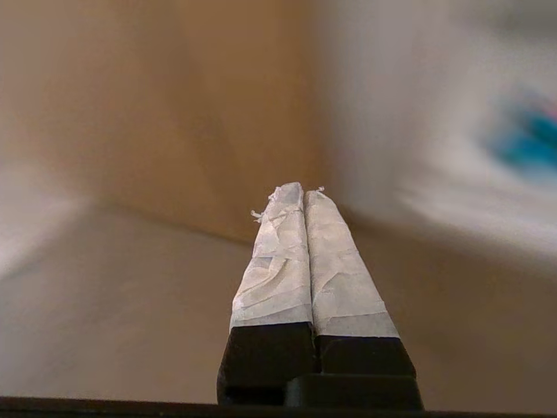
Estimate depth: the spot at (537, 295). Tell me briefly.
The camera is separated from the spot at (537, 295) by 26.3 inches.

Where along the depth axis is the spot at (39, 252), counting from the camera? Tell me briefly.
The spot at (39, 252) has a depth from the camera of 35.8 inches.

Where along the depth axis is the spot at (530, 342), counting from the camera? Tell me briefly.
The range from the camera to the spot at (530, 342) is 24.9 inches.

Quick one: the spot at (503, 400) nearer the lens than the spot at (86, 379)? Return a boolean.
True

Could you estimate how far the spot at (492, 257) is from the camera? Tell me briefly.
Seen from the camera, the spot at (492, 257) lies at a depth of 28.2 inches.

How far apart are the spot at (537, 295) and the spot at (39, 252) in real space, point to point? Tell me briefly.
The distance separating the spot at (537, 295) and the spot at (39, 252) is roughly 42.6 inches.

